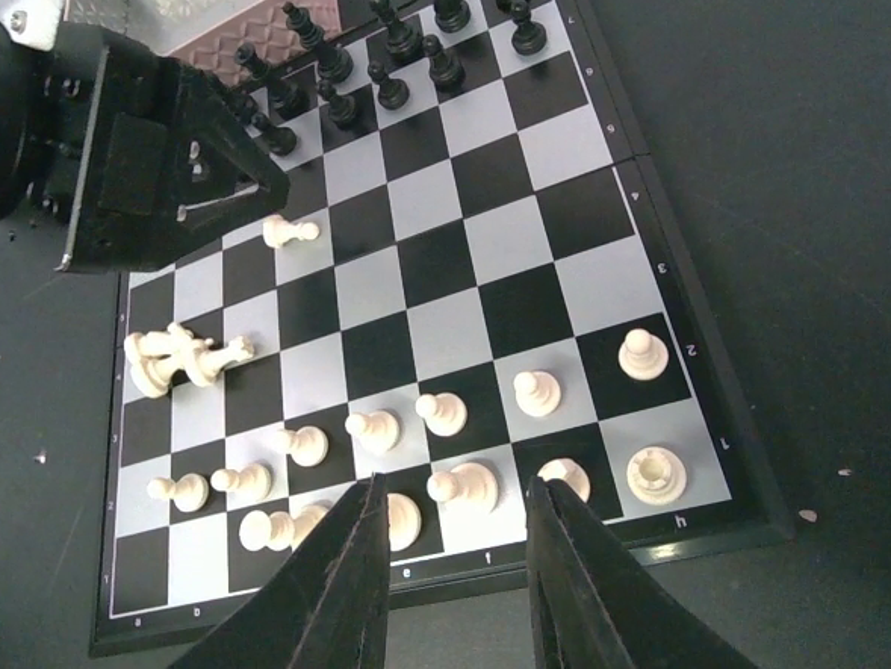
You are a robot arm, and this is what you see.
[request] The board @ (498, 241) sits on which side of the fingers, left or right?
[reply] right
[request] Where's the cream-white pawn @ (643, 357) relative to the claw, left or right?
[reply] right
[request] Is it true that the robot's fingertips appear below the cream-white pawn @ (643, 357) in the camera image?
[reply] yes
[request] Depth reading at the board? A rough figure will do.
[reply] roughly 24 cm
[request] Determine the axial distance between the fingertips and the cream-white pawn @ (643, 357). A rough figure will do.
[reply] roughly 9 cm
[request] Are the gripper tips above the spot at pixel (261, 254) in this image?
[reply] no
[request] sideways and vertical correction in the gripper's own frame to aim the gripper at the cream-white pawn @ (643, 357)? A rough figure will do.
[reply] 6 cm right, 3 cm down
